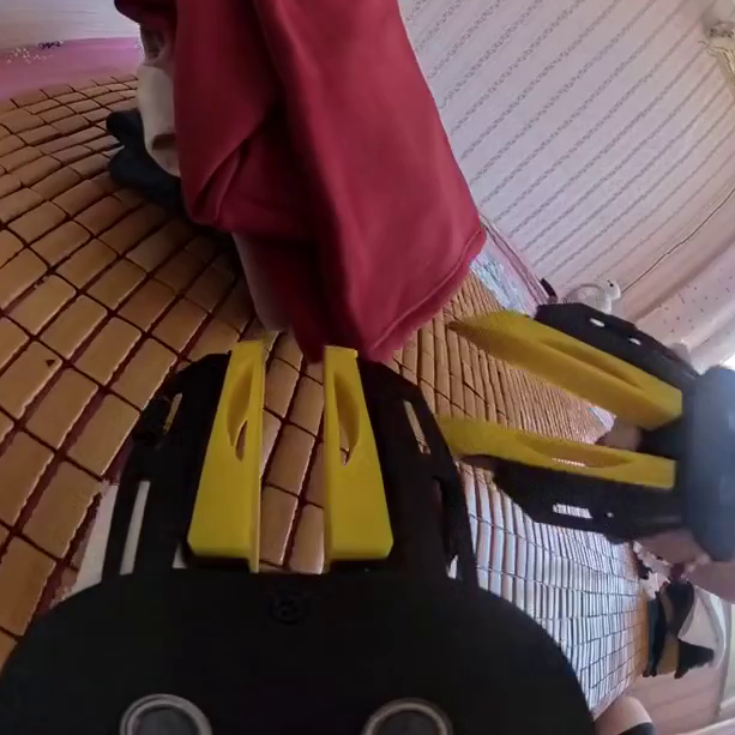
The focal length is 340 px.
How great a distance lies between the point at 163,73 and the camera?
122mm

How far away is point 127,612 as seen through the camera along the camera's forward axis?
39 mm

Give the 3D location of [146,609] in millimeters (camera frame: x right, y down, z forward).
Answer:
(-34, 42, 40)

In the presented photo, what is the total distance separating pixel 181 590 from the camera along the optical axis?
4.5 centimetres

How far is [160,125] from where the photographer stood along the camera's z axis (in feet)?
0.448

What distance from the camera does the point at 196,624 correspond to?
41 mm

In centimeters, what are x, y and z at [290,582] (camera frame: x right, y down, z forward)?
(-1.2, 3.8, 5.1)

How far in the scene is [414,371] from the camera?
0.329 m

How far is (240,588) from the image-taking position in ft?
0.158

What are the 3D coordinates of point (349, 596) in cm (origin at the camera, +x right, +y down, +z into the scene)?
(-0.1, 3.9, 5.1)

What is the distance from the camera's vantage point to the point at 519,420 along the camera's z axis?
476mm

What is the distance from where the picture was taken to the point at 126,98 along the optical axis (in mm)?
235
